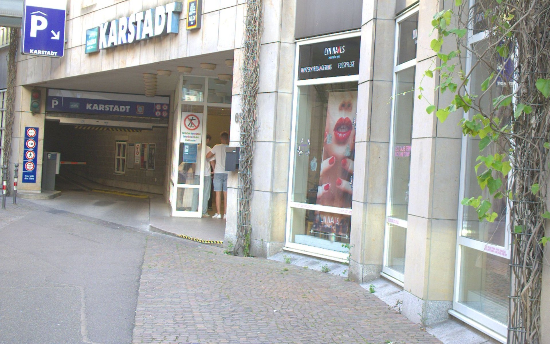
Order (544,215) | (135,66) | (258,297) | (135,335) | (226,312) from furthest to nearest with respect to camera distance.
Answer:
(135,66) > (258,297) > (226,312) > (135,335) > (544,215)

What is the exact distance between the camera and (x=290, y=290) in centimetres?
1139

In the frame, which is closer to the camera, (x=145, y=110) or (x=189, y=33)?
(x=189, y=33)

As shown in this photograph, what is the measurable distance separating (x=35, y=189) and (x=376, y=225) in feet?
60.4

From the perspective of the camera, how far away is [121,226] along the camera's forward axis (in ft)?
66.4

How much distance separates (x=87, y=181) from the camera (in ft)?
125

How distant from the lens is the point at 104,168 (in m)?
37.7

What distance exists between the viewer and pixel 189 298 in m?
10.3

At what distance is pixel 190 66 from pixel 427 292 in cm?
1114

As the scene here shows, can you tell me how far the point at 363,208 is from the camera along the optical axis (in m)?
12.3

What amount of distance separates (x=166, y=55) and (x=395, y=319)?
1054cm

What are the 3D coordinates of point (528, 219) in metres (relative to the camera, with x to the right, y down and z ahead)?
(1.61, 0.32, 6.19)

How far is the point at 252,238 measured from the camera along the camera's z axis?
49.5 feet

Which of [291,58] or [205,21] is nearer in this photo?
[291,58]

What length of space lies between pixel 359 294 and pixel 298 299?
3.07ft

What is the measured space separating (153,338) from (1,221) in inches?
510

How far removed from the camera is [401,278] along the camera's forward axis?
11321 mm

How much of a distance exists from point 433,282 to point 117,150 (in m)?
28.6

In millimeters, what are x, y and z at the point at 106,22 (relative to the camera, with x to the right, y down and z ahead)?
(-3774, -3290, 22297)

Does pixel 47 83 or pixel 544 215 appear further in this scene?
pixel 47 83

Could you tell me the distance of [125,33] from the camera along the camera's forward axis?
20692 millimetres

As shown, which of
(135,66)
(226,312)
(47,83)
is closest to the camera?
(226,312)

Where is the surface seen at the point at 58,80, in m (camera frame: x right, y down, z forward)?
(-5.61, -2.29, 25.62)
